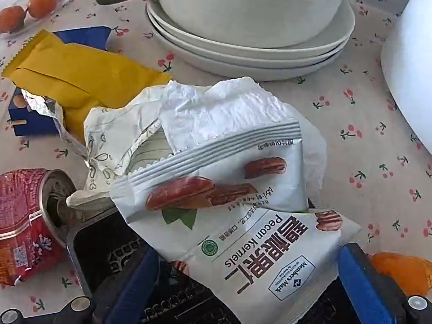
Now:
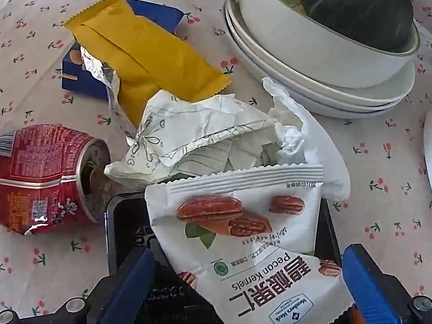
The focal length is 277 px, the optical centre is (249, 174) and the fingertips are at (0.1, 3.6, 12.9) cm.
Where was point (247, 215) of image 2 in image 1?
[222, 188]
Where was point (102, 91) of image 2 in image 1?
[51, 125]
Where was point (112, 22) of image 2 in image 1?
[44, 57]
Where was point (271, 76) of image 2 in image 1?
[209, 58]
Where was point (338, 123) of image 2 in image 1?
[291, 83]
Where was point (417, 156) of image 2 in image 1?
[382, 94]
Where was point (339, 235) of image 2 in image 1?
[324, 193]
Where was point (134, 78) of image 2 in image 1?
[76, 102]
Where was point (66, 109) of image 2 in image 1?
[25, 154]
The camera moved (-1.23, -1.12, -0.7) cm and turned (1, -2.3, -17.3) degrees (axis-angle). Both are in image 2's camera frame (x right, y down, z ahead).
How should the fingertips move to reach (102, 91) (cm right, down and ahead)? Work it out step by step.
Match in image 1: (51, 125)
Lens distortion: too large to triangulate
Depth by eye: about 16.9 cm
Right of the camera: about -10.3 cm
Down from the camera: about -5.9 cm
From the fingertips = (right, down, depth) - fingertips = (-10.3, -5.9, 16.9) - (0.1, 3.6, 12.9) = (-10.4, -9.5, 4.0) cm
Is that point where the fingertips would close? no
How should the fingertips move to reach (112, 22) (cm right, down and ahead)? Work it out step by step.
Match in image 1: (44, 57)
Lens distortion: too large to triangulate
Depth by eye: about 15.5 cm
Right of the camera: about -9.6 cm
Down from the camera: about -10.6 cm
From the fingertips = (right, down, depth) - fingertips = (-9.6, -10.6, 15.5) - (0.1, 3.6, 12.9) = (-9.7, -14.2, 2.6) cm
Is that point where the fingertips would close? no
